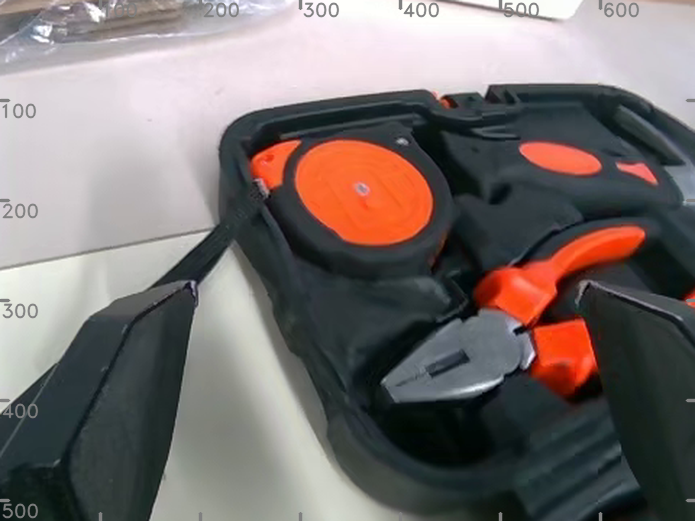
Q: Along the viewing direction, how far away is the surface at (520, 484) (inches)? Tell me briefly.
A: 5.2 inches or so.
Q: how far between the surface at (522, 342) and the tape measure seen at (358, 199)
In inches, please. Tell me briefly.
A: Straight line: 2.5 inches.
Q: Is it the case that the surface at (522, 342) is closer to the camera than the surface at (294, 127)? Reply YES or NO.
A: YES
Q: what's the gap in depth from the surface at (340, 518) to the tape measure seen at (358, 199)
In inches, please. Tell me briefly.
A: 1.4 inches, approximately.
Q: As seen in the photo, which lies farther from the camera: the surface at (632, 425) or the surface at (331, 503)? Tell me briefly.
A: The more distant is the surface at (331, 503).
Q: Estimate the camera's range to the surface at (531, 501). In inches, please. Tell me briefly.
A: It's about 5.1 inches away.
